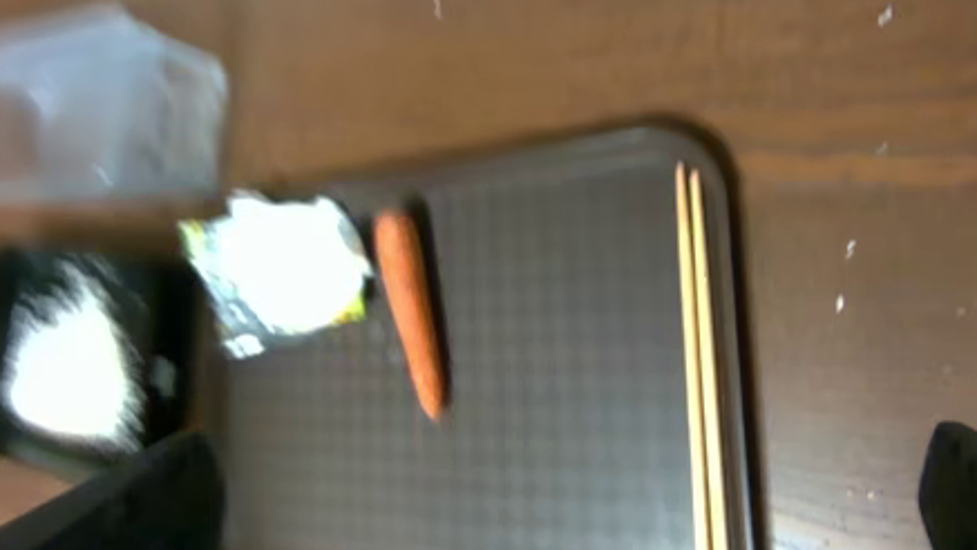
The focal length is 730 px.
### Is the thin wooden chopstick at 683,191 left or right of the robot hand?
right

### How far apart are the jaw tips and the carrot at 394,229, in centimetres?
approx. 38.5 centimetres

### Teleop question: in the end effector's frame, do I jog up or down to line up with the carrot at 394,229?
down

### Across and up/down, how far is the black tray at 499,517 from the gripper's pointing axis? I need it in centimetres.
3.5 centimetres to the left and 27.2 centimetres down

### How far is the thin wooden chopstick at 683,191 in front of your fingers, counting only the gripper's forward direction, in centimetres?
approx. 30.3 centimetres

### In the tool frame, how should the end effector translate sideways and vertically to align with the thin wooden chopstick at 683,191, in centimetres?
6.9 centimetres to the right and 8.1 centimetres down

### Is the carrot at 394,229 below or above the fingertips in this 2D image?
above

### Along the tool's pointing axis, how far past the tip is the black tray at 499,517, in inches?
approx. 9.9 inches

